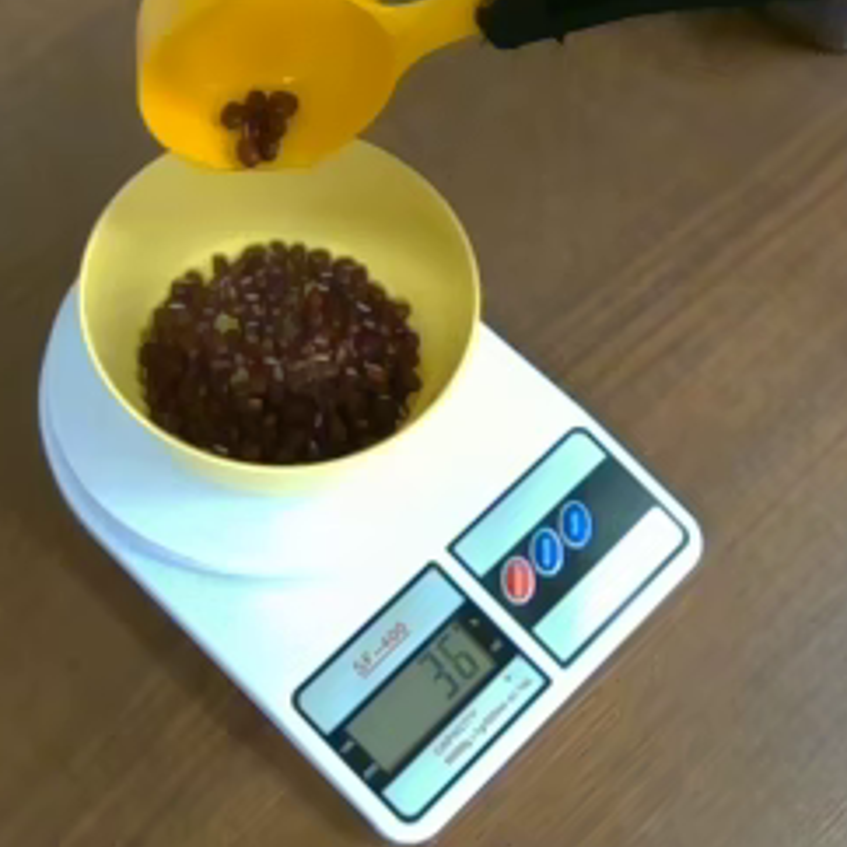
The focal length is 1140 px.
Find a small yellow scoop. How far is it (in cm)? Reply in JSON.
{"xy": [257, 19], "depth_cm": 26.2}
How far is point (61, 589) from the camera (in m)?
0.398
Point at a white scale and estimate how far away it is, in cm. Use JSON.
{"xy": [411, 600], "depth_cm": 37.4}
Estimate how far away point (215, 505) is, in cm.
36.5
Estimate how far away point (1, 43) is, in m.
0.480
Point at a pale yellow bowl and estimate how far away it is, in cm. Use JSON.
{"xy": [358, 208], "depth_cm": 37.5}
